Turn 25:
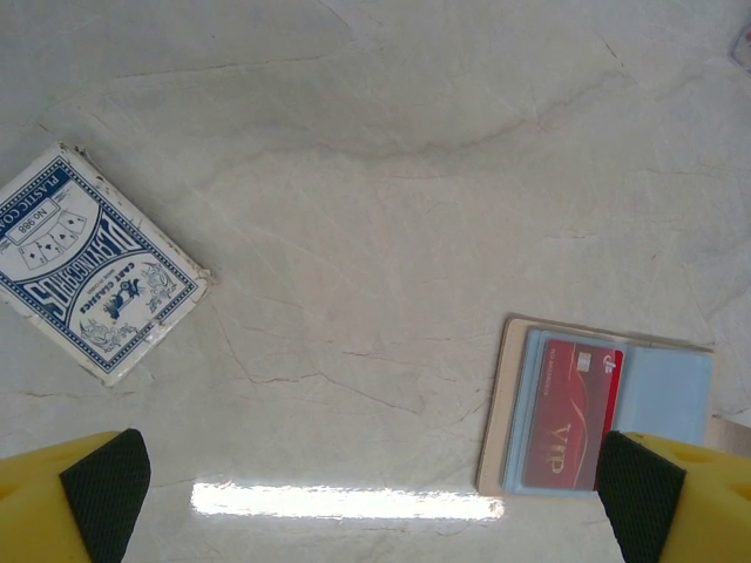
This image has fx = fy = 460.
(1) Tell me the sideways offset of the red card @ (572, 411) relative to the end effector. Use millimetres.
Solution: I'd say 119 millimetres to the right.
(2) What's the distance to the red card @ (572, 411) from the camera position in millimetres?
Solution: About 269 millimetres.
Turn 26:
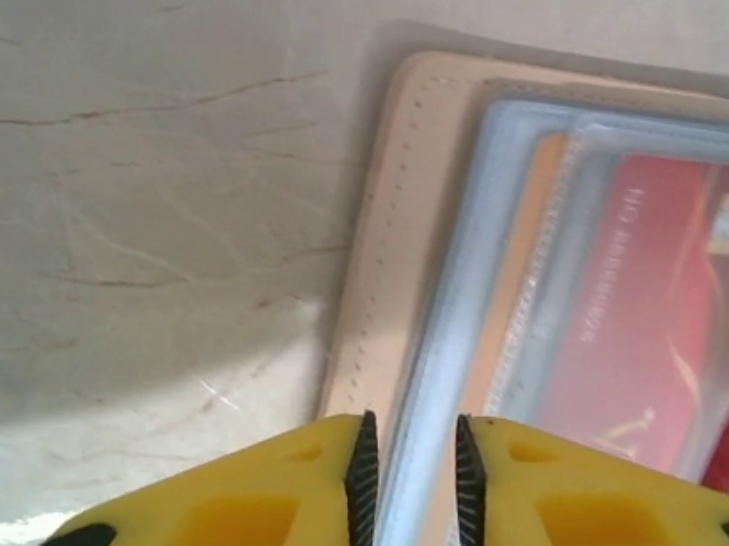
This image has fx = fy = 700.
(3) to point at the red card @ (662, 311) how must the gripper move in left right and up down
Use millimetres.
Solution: Move 43 millimetres to the right and 0 millimetres up.
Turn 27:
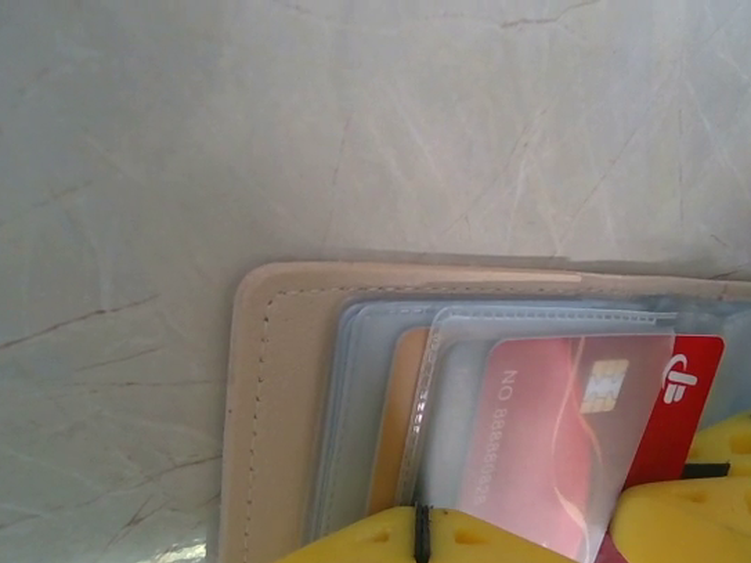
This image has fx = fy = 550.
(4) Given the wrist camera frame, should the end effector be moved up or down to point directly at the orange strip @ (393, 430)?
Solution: Up, toward the orange strip @ (393, 430).
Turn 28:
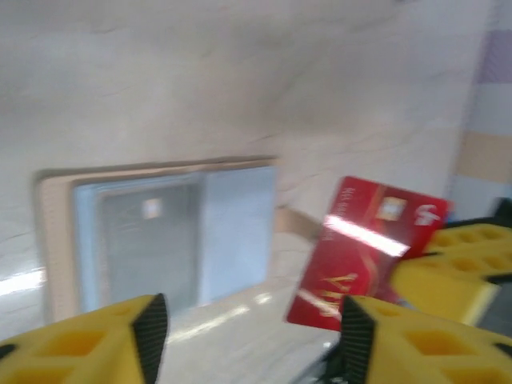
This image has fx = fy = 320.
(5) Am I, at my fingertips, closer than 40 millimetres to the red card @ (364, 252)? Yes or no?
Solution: no
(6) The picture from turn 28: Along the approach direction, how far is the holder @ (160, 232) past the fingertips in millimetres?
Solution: Roughly 84 millimetres.
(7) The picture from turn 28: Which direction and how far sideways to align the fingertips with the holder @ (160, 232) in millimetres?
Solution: That's 53 millimetres to the left.
